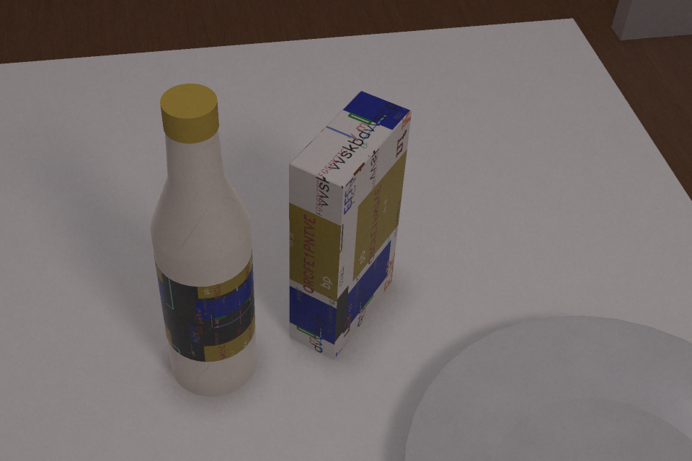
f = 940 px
* **more distant: the box at <344, 220> or point <564, 192>:** point <564, 192>
* **camera proximity the bottle at <202, 251> vs point <401, 184>:** bottle at <202, 251>
* **point <618, 363> range from camera (centimetres):** 66.1
* **camera-to-point <52, 305> distance (centimetres):** 69.3
* **measured depth of point <635, 421> (centimetres):** 63.9
* **camera depth of point <384, 209> (centimetres):** 63.2
